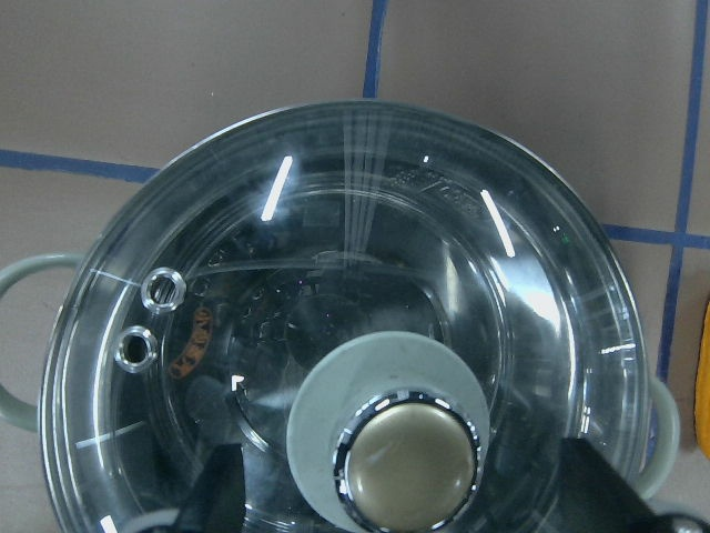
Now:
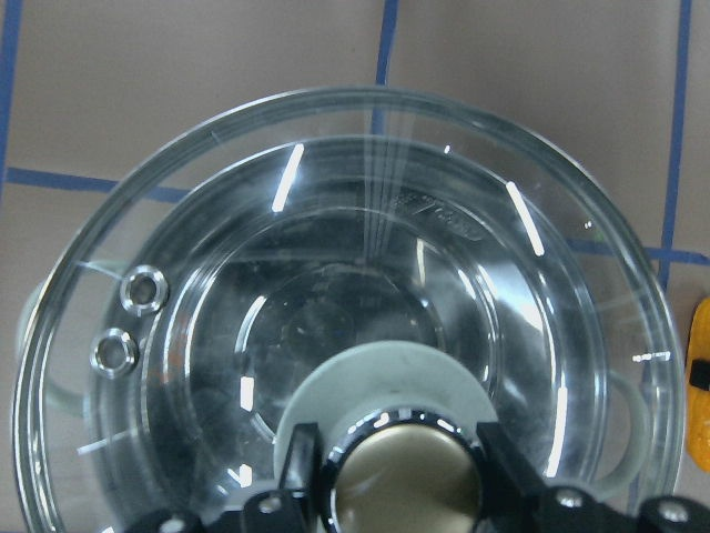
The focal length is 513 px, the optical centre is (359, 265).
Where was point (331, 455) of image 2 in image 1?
moved
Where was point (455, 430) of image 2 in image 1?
moved
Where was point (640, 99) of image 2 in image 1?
[655, 71]
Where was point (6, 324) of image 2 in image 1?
out of view
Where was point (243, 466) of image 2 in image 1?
hidden
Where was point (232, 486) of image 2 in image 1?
hidden
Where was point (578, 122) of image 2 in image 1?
[588, 96]
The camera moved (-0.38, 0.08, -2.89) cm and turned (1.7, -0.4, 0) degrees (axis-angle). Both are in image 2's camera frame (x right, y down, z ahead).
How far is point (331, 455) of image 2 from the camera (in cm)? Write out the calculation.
Same point in image 1: it moved, so can't triangulate
Depth by eye: about 13.8 cm
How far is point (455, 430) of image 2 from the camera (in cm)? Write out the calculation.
Same point in image 1: it moved, so can't triangulate
Depth by eye: about 14.6 cm
